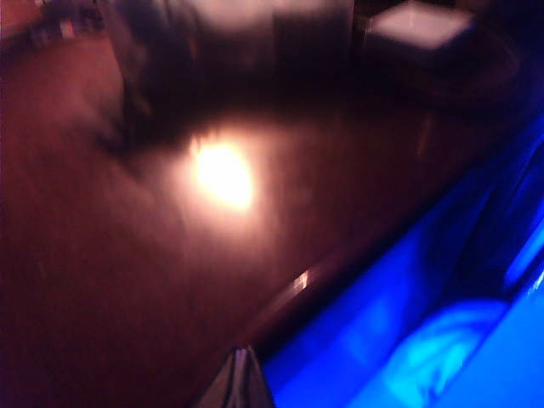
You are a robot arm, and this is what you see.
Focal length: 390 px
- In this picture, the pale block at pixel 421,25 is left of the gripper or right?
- right
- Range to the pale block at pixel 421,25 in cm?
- about 37.2cm
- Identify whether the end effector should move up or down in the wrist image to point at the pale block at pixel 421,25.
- up
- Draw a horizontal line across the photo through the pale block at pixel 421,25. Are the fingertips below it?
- yes
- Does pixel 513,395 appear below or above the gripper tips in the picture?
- below
